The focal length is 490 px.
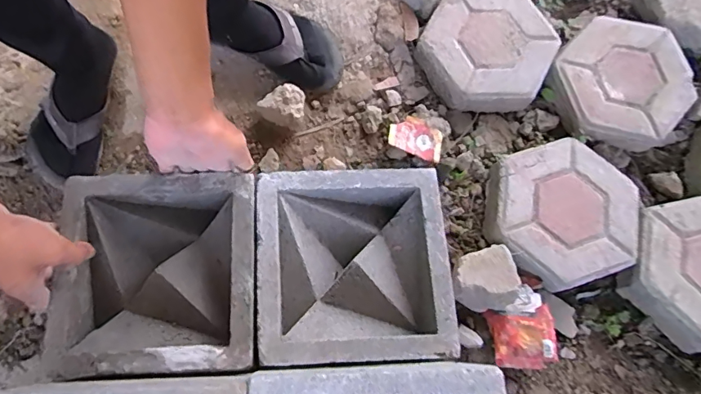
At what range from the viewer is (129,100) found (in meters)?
0.746

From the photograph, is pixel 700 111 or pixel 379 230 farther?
pixel 700 111

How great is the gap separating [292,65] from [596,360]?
60.8cm

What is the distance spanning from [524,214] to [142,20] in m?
0.560

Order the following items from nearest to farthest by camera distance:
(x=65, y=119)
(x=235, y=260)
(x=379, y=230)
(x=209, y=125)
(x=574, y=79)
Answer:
(x=209, y=125) → (x=235, y=260) → (x=379, y=230) → (x=65, y=119) → (x=574, y=79)

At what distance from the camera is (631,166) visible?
83.5 cm

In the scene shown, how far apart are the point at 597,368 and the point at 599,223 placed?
0.200m

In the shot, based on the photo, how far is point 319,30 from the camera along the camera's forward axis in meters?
0.772

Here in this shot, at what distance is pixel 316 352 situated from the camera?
0.474 metres

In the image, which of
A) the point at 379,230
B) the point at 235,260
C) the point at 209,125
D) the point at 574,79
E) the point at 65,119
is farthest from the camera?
the point at 574,79

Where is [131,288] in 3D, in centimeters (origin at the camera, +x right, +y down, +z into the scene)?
(-23.4, 9.7, 50.5)

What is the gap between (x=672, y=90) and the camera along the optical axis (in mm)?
808

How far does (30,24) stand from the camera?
0.529 m

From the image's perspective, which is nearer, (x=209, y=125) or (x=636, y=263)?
(x=209, y=125)

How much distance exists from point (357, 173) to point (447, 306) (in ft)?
0.549

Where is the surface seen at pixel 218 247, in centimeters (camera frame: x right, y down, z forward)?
(-14.4, 5.4, 52.0)

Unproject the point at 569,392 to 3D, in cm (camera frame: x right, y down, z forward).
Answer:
(29.3, 26.5, 69.8)

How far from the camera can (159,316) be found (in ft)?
1.647

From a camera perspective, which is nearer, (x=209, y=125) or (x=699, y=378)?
(x=209, y=125)

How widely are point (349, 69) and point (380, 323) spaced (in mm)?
425

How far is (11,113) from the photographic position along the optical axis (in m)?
0.737

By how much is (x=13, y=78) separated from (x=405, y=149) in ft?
2.129

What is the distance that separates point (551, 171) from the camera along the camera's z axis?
733 millimetres
